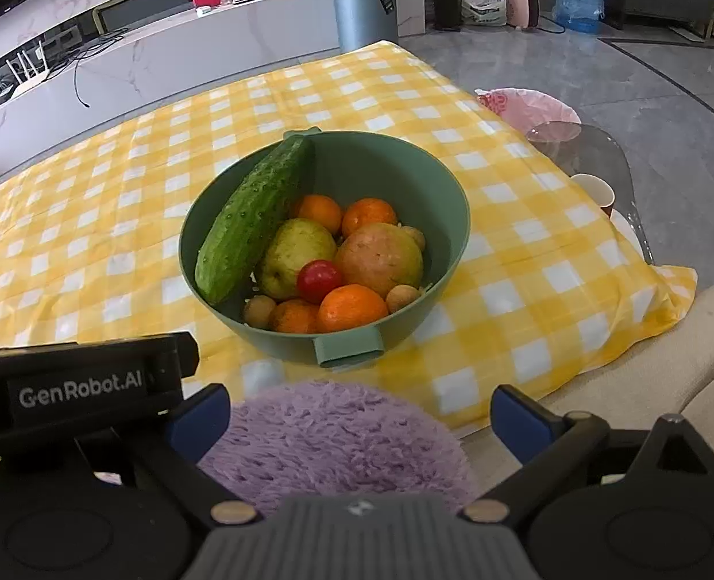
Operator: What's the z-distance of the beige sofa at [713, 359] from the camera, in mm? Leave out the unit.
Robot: 246
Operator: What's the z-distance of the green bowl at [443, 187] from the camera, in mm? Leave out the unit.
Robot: 268
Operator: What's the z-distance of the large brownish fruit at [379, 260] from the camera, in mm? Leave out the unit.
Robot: 249
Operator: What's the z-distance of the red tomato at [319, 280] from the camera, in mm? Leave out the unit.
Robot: 243
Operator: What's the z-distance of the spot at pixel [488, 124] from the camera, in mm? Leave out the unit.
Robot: 464
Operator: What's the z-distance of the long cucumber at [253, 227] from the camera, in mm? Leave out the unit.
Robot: 246
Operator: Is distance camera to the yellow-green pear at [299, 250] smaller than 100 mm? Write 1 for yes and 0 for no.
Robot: 0
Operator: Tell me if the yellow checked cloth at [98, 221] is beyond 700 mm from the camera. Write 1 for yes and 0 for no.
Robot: 0
